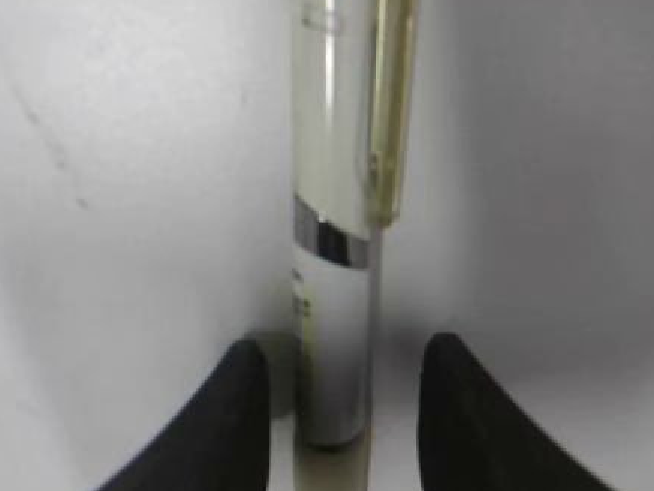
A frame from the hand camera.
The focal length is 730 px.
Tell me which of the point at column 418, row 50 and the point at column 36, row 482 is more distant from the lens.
the point at column 36, row 482
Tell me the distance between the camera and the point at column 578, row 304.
~0.115 m
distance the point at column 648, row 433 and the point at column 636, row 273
~0.032 m
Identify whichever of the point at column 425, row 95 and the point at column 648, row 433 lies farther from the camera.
the point at column 648, row 433
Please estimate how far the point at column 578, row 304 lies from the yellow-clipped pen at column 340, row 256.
~0.041 m
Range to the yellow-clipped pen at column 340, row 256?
~0.101 m
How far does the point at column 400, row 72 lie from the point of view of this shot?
~0.095 m
